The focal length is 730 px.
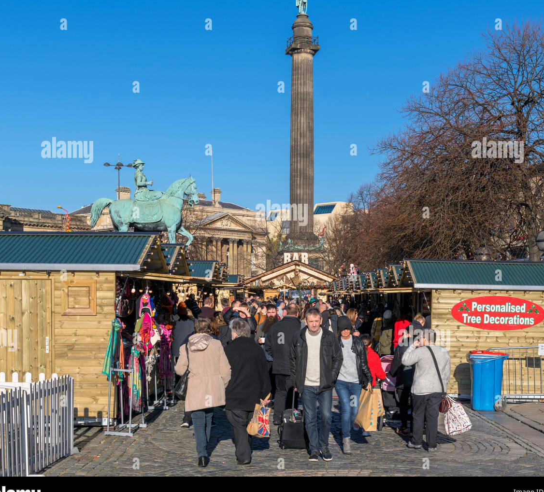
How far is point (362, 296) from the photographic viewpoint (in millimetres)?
32453

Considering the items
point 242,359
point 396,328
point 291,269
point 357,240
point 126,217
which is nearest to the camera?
point 242,359

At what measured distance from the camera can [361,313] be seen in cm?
2621

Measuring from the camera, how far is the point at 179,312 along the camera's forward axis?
52.5 ft

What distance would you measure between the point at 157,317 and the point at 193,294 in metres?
6.47

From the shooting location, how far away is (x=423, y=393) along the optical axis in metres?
10.2

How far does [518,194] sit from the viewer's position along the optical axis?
2294cm

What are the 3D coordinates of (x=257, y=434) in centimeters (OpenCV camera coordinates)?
(-18, 243, 943)

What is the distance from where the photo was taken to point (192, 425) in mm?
12312

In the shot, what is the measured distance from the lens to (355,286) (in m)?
30.1

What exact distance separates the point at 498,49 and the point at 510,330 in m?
12.9

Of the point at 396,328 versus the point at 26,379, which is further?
the point at 396,328

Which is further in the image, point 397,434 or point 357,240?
point 357,240

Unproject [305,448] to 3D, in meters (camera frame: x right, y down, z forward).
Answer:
(0.47, 2.85, 10.29)

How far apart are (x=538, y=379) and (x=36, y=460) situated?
34.5ft

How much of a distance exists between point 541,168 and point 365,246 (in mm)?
12458

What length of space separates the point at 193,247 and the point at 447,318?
4192 cm

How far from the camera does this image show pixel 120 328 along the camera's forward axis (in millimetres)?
11976

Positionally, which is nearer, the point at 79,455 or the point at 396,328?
the point at 79,455

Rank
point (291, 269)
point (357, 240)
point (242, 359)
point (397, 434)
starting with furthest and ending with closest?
point (291, 269), point (357, 240), point (397, 434), point (242, 359)

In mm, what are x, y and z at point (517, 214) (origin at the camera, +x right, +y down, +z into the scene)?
(8009, -1039, 23649)

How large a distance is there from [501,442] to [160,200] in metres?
12.1

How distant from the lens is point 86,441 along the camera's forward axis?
10805 mm
